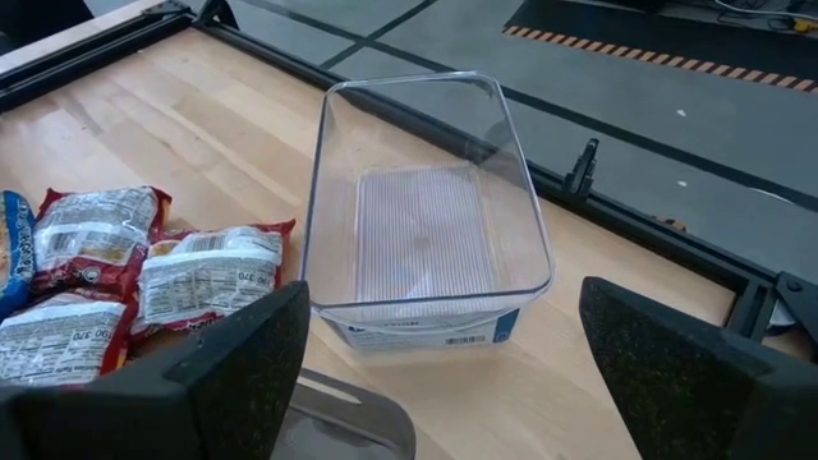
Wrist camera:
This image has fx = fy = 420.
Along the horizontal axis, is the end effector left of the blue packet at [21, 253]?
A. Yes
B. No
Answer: B.
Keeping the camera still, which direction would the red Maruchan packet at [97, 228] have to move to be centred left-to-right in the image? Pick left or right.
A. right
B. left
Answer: A.
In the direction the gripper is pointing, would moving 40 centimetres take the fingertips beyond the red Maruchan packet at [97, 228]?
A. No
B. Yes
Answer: B.
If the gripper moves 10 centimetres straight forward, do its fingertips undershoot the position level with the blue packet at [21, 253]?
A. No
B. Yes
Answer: B.
